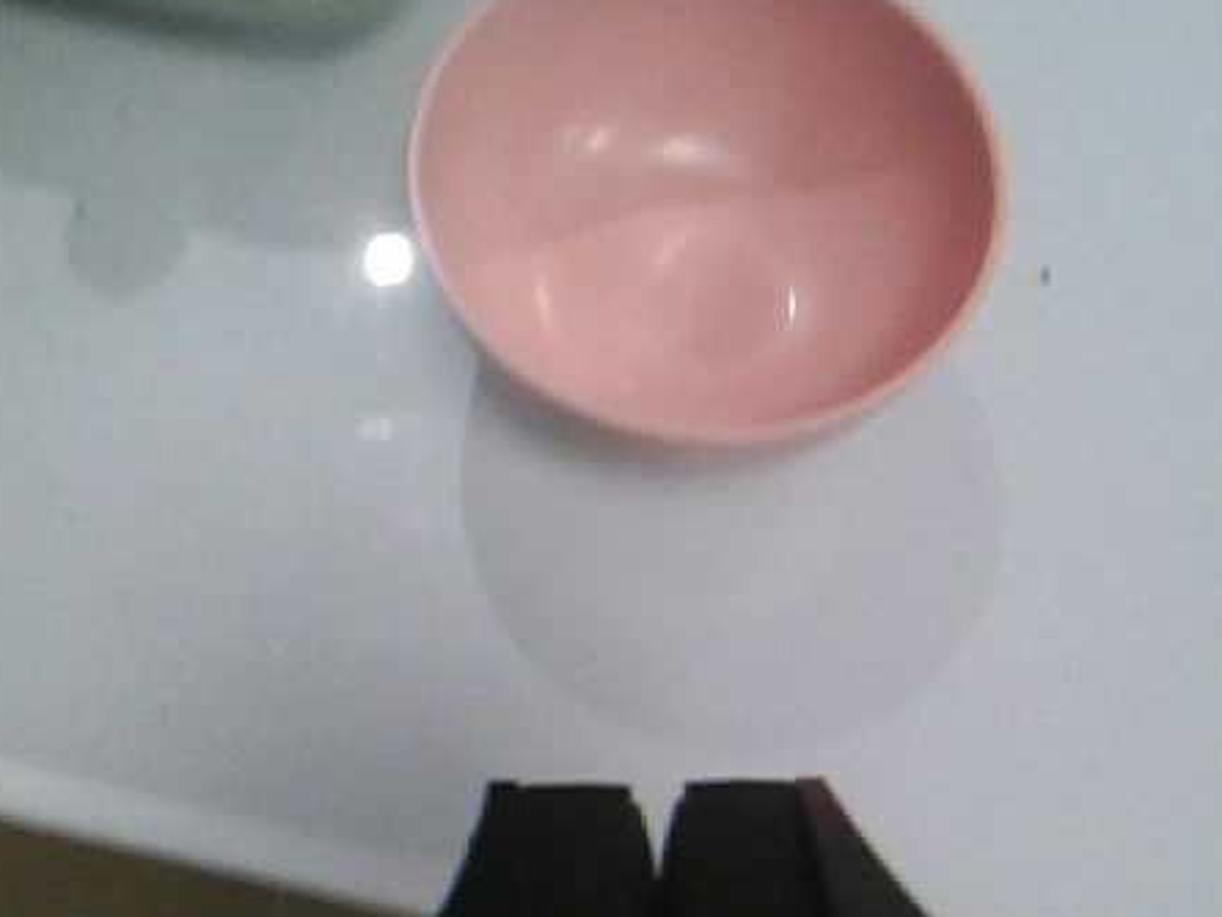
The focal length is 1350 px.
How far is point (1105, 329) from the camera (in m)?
0.368
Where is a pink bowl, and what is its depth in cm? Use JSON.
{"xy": [705, 185], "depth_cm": 35.9}
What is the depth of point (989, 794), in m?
0.316
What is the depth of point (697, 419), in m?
0.330
